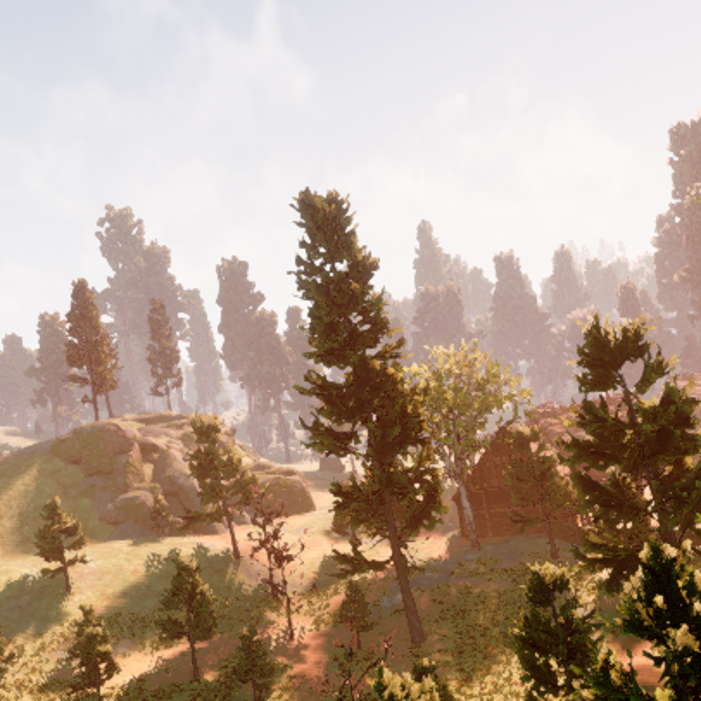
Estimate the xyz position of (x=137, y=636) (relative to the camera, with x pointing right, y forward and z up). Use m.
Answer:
(-12.57, 31.54, -16.96)

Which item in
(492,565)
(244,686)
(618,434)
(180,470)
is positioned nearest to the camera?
(618,434)

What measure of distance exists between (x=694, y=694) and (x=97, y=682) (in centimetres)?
2504

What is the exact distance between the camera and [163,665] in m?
28.6

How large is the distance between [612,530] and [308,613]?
61.6 ft

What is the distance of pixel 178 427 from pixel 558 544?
45.5 meters

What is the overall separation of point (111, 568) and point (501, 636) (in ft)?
91.3

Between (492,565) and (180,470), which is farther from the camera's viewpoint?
(180,470)

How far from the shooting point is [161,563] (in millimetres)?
39989

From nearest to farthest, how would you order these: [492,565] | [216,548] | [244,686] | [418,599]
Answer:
[244,686] < [418,599] < [492,565] < [216,548]

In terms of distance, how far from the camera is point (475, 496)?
4195 cm

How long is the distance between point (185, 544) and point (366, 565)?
76.4 feet

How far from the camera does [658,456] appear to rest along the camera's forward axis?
2025cm

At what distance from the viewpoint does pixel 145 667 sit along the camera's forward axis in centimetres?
2851

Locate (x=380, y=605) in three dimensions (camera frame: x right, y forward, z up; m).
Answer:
(1.90, 32.91, -15.85)

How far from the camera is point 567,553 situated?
113 feet

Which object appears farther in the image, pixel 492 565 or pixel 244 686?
pixel 492 565

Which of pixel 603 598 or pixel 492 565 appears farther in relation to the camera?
pixel 492 565

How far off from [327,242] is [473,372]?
109ft

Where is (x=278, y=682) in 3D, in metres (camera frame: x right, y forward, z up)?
(-3.54, 26.17, -16.58)

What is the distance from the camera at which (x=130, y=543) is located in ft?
146

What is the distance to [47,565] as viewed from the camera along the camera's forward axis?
38946 millimetres

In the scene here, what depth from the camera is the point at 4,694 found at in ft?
82.5
